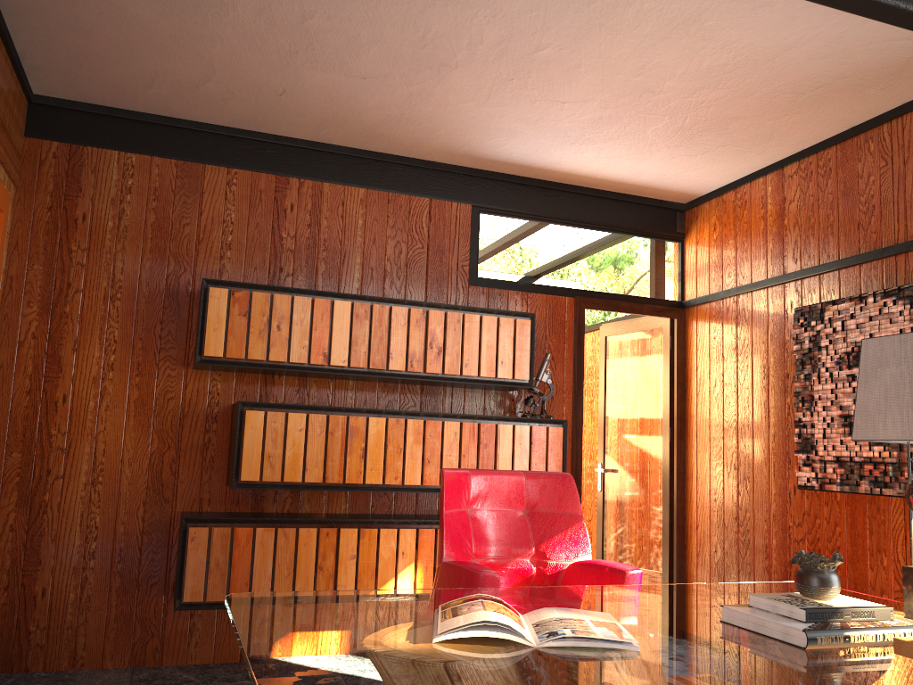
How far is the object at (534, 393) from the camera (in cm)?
417.2
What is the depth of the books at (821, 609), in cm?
188.7
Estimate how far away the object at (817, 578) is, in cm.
191.3
